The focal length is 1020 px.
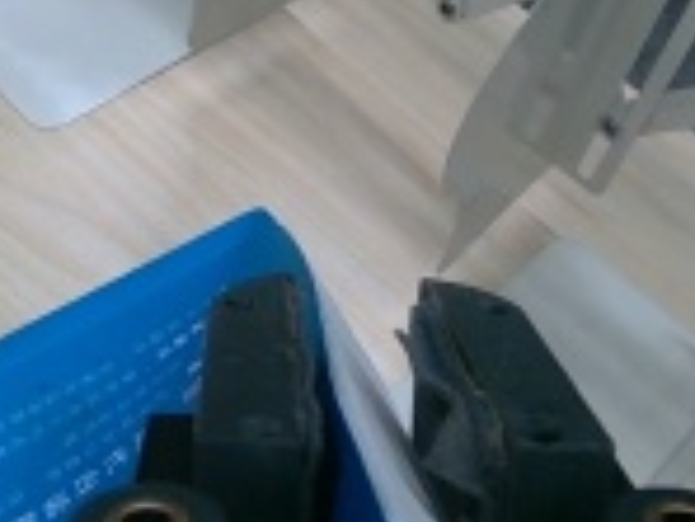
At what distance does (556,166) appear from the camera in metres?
0.40

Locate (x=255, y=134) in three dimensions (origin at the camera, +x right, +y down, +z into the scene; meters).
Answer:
(-0.038, -0.051, 0.416)

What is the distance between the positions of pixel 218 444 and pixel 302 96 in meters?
0.37

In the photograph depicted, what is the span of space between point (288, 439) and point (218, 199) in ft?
1.06

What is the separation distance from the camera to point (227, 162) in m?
0.41

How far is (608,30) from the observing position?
0.34 metres

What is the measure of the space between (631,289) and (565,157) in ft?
0.19

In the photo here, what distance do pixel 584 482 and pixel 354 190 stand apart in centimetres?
33.5

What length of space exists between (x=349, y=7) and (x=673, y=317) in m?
0.20

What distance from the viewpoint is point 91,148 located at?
0.40 metres

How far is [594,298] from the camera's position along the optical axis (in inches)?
15.59

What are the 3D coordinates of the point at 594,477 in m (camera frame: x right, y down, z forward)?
(0.018, 0.016, 0.076)

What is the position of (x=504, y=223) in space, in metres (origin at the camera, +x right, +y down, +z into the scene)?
(0.061, -0.015, 0.412)

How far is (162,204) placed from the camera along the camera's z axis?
0.39m

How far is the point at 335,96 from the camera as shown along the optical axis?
0.44 metres

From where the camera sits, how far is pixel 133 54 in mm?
429

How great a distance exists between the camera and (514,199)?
38.7cm
